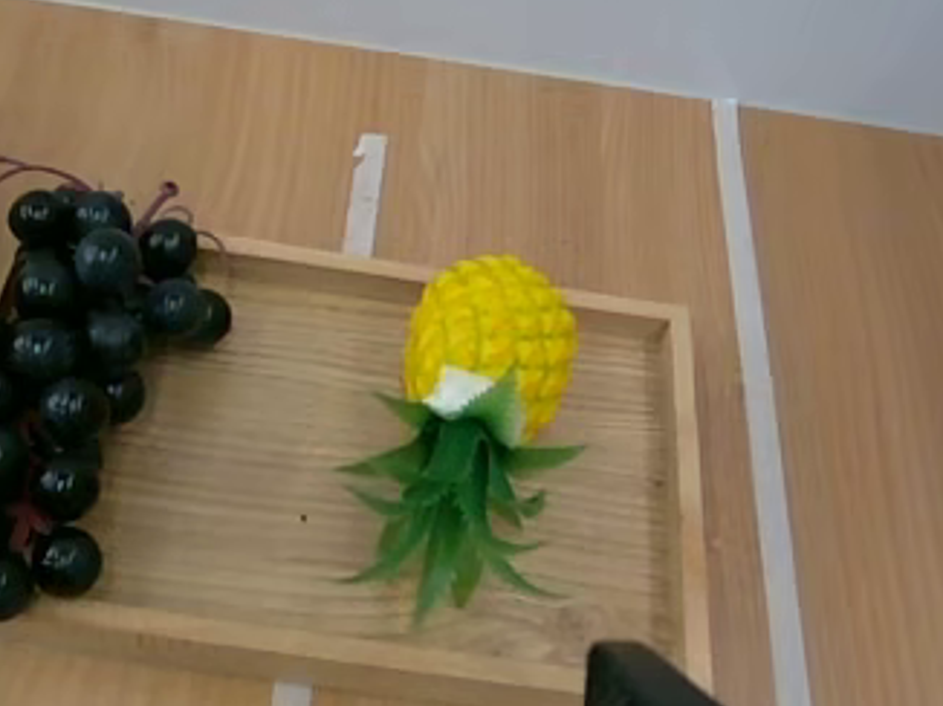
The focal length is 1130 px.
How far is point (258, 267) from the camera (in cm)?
42.4
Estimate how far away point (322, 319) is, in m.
0.425
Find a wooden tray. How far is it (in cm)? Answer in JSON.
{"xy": [229, 528], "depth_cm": 37.2}
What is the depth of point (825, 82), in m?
0.522
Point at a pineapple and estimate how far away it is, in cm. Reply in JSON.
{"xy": [493, 331], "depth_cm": 35.8}
